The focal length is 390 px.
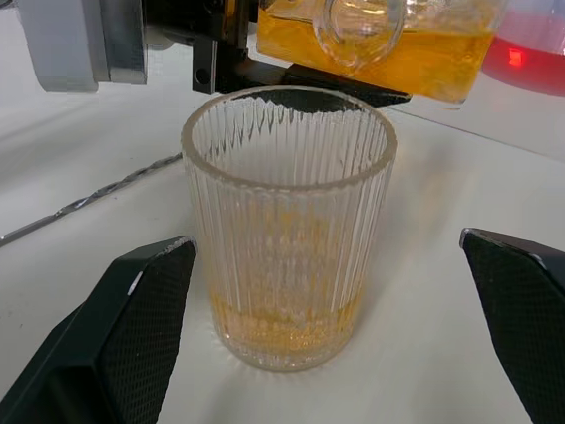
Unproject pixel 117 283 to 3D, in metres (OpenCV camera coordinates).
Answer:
(-0.029, 0.013, 0.070)

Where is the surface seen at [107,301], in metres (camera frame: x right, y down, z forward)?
(-0.029, 0.015, 0.066)

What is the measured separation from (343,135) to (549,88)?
1.105 feet

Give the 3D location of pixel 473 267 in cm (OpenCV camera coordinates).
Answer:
(4.8, 1.4, 9.8)

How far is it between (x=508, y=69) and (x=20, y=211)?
426 mm

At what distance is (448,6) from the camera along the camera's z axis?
0.431ft

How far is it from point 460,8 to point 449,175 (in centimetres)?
15.5

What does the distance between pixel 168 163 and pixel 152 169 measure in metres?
0.012

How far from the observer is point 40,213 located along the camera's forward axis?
0.230 m

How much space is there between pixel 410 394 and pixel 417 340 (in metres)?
0.026

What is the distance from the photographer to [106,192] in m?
0.246

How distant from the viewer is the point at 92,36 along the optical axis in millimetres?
97

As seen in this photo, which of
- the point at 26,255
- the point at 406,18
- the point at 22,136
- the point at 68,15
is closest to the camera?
the point at 68,15

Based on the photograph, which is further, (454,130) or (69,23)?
(454,130)

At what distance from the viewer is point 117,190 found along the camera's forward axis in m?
0.247

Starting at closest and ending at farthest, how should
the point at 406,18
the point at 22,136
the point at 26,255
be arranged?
the point at 406,18 < the point at 26,255 < the point at 22,136

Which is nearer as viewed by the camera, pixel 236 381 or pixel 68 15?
pixel 68 15

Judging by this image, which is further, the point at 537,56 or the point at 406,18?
the point at 537,56

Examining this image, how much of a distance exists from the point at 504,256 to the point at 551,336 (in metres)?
0.019

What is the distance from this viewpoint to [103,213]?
0.231m

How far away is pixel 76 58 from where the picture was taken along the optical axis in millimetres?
98

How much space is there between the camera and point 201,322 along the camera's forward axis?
0.587 ft

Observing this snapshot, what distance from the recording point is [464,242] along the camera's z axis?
0.101m
